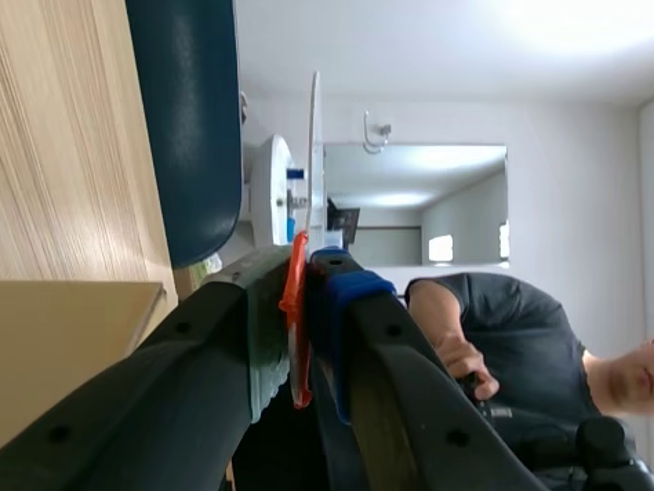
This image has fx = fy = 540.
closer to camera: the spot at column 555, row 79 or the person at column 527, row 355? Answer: person at column 527, row 355
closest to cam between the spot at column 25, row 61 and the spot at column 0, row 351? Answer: spot at column 0, row 351
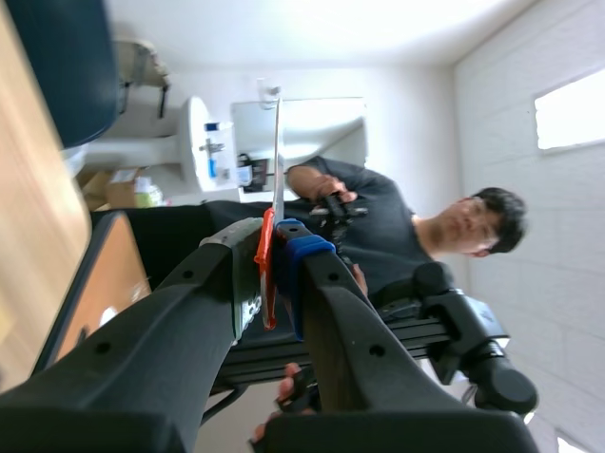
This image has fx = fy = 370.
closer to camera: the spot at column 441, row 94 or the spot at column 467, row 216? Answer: spot at column 467, row 216
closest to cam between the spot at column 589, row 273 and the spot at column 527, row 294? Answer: spot at column 589, row 273
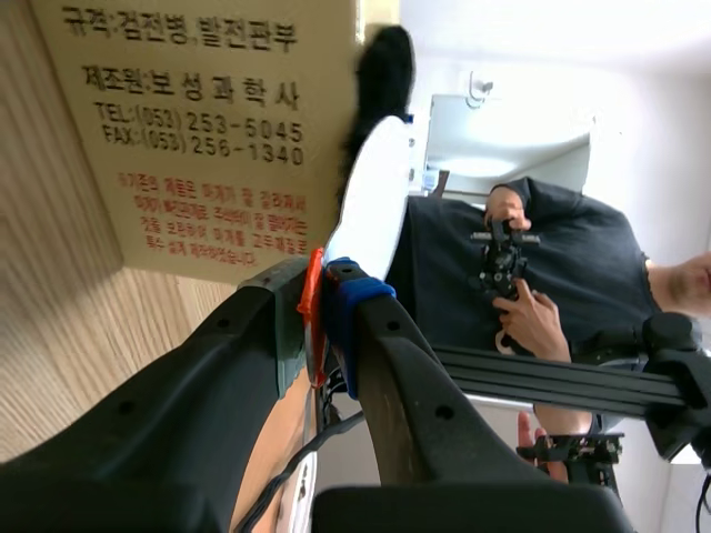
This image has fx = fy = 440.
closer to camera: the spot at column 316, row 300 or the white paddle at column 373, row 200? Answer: spot at column 316, row 300
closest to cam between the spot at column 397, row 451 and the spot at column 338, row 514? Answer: spot at column 338, row 514
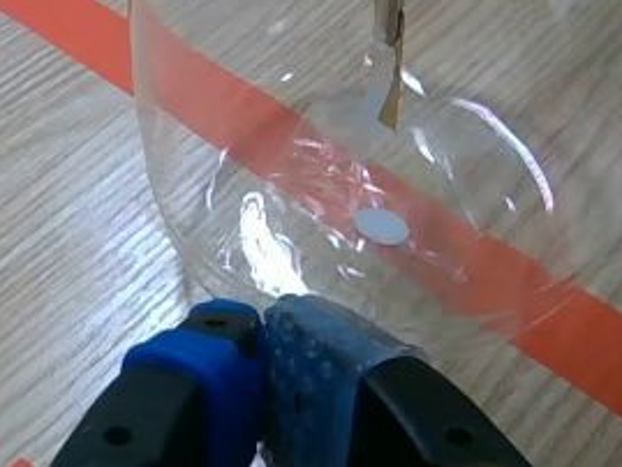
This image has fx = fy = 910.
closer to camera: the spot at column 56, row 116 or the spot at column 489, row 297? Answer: spot at column 489, row 297
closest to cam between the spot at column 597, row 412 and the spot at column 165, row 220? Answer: spot at column 597, row 412
